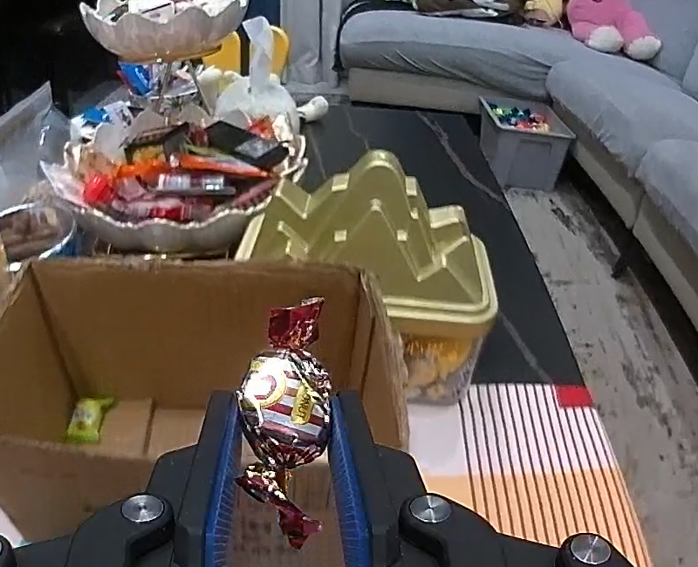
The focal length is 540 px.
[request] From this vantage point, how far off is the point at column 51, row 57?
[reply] That's 1.659 metres.
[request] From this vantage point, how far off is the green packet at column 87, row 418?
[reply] That's 0.375 metres.
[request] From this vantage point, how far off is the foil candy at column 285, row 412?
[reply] That's 0.113 metres.
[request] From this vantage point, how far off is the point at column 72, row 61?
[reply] That's 1.771 metres.
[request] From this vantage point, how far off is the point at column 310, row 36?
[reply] That's 2.393 metres.
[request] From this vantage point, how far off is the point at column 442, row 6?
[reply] That's 1.849 metres.
